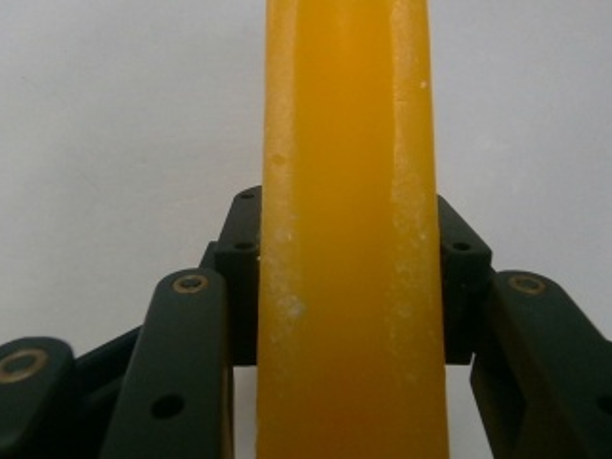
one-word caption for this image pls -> Gripping
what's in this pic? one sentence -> A long yellow-orange object with whitish scuffs sits between the dark jaws of a gripper, against a plain pale grey background.
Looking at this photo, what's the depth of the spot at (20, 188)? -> 15.0 cm
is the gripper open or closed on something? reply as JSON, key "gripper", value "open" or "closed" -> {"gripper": "closed"}
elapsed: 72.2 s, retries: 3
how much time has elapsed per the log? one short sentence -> The elapsed time is 72.2 s.
